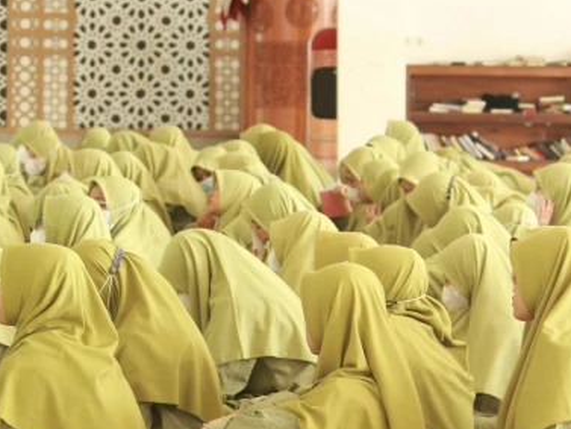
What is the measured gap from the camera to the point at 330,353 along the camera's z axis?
336 cm

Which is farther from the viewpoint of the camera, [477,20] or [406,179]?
[477,20]

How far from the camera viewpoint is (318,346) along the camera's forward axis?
3.46 meters

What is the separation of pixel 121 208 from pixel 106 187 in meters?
0.12

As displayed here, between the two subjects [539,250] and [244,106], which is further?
[244,106]

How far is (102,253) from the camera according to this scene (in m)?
4.08

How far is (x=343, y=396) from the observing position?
3286 millimetres

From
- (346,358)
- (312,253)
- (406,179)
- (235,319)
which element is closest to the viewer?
(346,358)

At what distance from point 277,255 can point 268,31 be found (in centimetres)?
578

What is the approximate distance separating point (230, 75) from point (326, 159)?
5.19 feet

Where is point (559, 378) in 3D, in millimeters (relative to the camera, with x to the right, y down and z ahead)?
(581, 348, 3230)

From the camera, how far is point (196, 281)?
486cm

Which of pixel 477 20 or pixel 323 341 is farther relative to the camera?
pixel 477 20

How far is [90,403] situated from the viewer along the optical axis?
3381 millimetres

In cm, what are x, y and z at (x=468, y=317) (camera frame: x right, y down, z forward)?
(59, 33, 486)

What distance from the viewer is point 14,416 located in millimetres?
3310

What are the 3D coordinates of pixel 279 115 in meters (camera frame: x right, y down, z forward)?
(-0.05, -0.72, 11.07)

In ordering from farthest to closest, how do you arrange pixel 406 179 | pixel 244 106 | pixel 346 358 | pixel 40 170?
pixel 244 106 > pixel 40 170 > pixel 406 179 > pixel 346 358

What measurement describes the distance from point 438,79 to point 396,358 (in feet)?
29.5

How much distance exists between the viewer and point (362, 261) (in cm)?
404

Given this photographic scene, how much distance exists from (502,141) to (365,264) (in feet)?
28.0

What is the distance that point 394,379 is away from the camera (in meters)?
3.35

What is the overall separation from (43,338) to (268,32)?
7.95 meters
